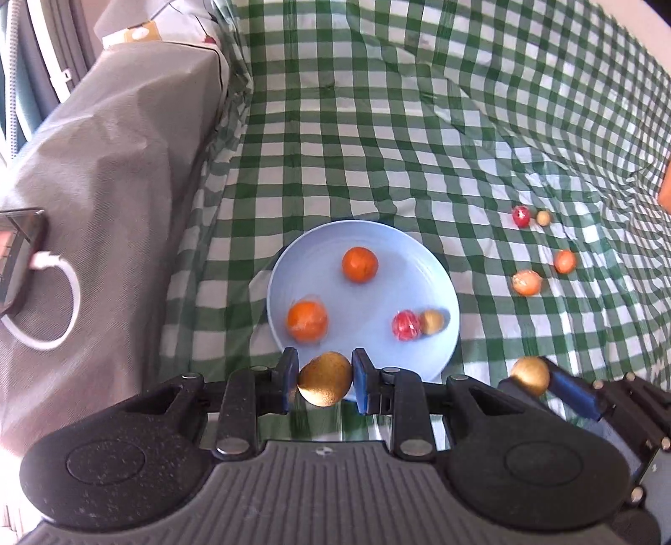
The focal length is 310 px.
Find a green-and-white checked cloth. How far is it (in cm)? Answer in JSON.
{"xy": [425, 118], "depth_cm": 47.9}
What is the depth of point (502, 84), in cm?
47.4
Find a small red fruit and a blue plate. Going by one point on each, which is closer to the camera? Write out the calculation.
Small red fruit: at (406, 328), depth ~ 28.9 cm
Blue plate: at (411, 278), depth ~ 33.9 cm
Compare the depths: 28.9 < 33.9
Closer to the camera: small red fruit
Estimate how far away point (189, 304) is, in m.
0.279
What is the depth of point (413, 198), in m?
0.406
